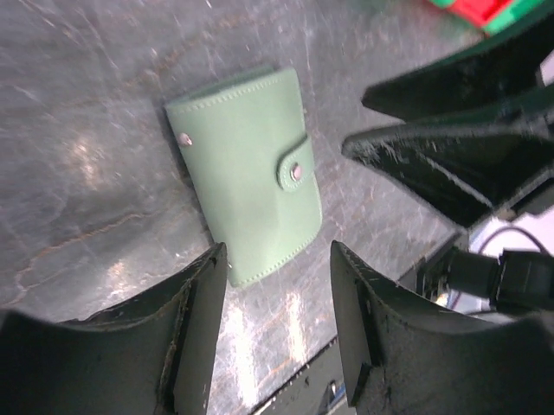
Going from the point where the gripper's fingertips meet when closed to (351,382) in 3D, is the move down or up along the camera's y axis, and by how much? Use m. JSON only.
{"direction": "down", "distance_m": 0.034}

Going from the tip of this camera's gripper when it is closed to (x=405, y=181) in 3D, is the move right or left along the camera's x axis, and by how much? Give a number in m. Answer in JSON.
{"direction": "right", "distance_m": 0.068}

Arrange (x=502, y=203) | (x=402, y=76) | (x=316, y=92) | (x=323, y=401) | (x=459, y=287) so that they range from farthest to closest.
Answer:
(x=459, y=287) > (x=323, y=401) > (x=316, y=92) > (x=402, y=76) > (x=502, y=203)

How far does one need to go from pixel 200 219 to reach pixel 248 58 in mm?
91

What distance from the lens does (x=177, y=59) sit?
0.506ft

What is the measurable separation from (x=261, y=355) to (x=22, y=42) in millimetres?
211

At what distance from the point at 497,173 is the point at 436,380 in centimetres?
13.7

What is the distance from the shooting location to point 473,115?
5.69 inches

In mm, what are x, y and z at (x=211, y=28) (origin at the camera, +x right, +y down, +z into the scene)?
(-35, -88, 165)

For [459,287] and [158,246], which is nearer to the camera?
[158,246]

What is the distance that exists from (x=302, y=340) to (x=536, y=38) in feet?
0.784

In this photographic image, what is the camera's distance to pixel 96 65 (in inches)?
5.14

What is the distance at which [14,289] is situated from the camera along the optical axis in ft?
0.403

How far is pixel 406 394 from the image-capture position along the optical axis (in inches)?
2.49

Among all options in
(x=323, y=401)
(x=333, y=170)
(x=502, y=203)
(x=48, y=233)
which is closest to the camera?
(x=48, y=233)

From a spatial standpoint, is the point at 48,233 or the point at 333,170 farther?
the point at 333,170

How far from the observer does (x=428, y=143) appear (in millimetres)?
160

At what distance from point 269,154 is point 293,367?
6.93 inches

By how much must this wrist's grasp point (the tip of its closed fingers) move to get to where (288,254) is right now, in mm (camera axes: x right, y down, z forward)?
(6, 8, 56)

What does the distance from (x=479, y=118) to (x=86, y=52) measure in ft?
0.524

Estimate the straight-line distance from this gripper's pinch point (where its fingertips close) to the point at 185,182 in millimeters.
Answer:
59

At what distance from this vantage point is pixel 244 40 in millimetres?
180

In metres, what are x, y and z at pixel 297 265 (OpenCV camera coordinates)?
(0.011, 0.042, 0.246)

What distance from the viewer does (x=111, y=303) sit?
0.150m

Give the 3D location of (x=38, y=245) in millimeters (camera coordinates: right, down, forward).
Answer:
(-92, 14, 126)

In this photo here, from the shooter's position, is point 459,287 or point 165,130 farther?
point 459,287

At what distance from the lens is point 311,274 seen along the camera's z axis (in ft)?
0.856
